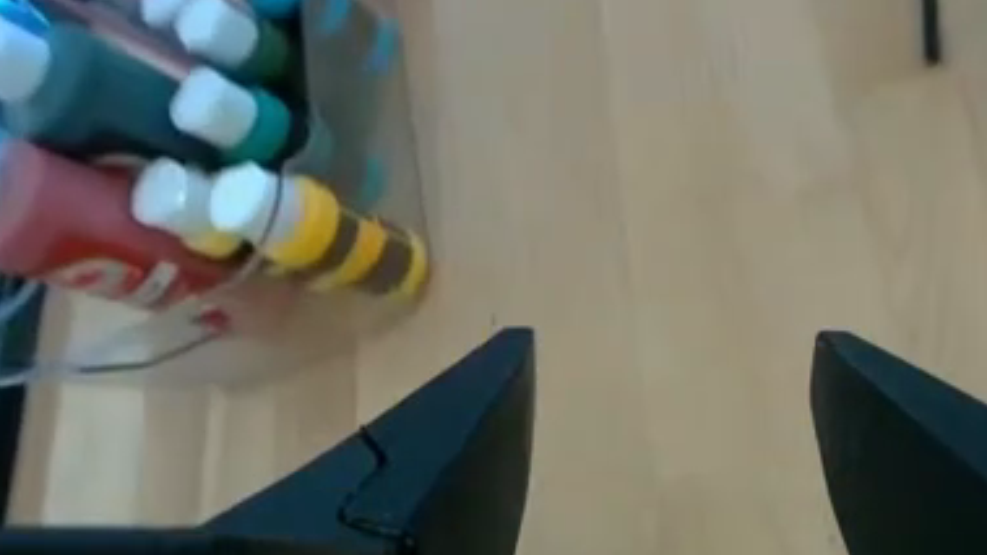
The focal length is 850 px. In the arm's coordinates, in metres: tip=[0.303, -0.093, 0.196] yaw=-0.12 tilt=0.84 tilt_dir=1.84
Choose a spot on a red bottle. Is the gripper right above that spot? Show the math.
Red bottle: at (32, 209)
Where the gripper would land: (867, 504)
Error right in the picture ≈ -0.269 m
Error up in the picture ≈ 0.102 m
Picture right, in the arm's axes = (cos(yaw), sin(yaw)) = (cos(-0.12), sin(-0.12)) = (0.993, -0.120)
Picture up, in the arm's axes = (-sin(yaw), cos(yaw)) = (0.120, 0.993)
Move = error right × picture right + error up × picture up = -0.269 × (0.993, -0.120) + 0.102 × (0.120, 0.993) = (-0.255, 0.134) m
Goal = tip + move = (0.303, -0.093) + (-0.255, 0.134) = (0.048, 0.041) m
Distance to move = √((-0.255)² + 0.134²) = 0.288 m
Lined up (within 0.02 m)? 0.288 ≥ 0.02, so no
